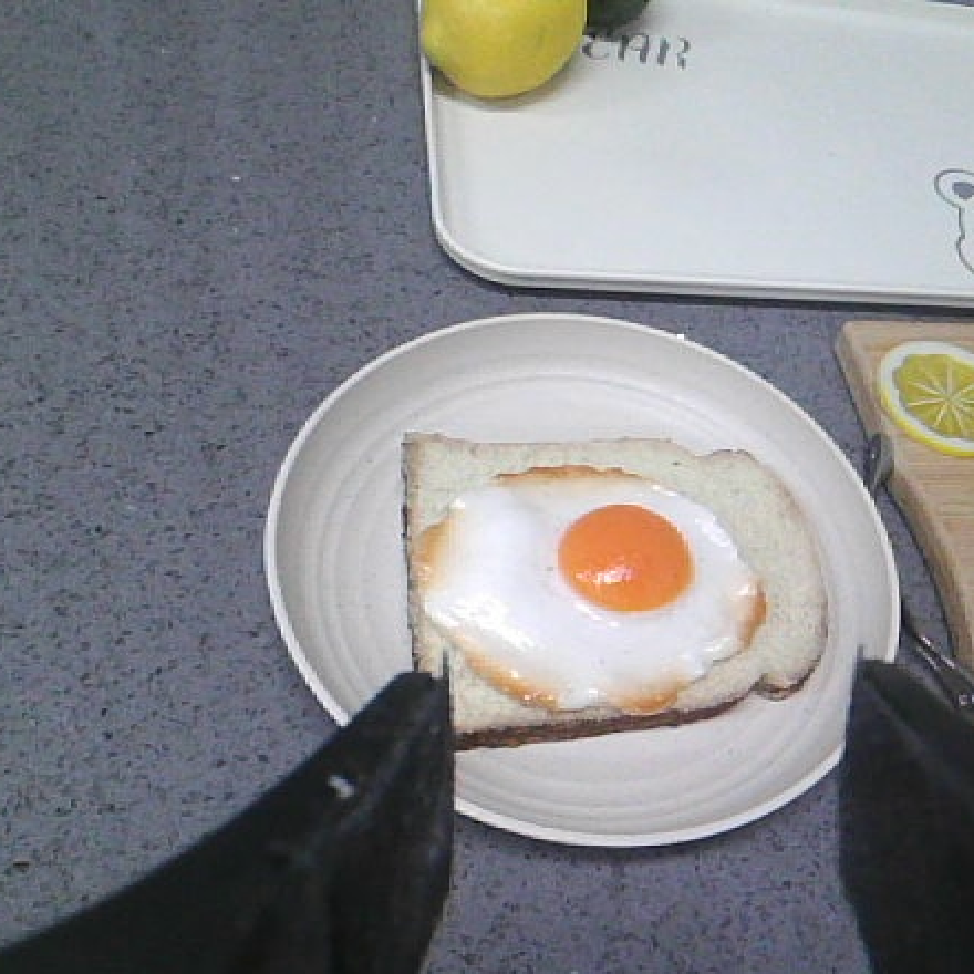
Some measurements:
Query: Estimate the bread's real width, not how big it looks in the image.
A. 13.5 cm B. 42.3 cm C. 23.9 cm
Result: A
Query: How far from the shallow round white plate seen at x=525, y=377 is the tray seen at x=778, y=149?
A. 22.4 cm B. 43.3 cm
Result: A
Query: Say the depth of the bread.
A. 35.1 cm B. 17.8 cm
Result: A
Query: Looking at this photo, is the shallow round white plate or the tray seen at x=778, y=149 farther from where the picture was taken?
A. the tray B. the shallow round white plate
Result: A
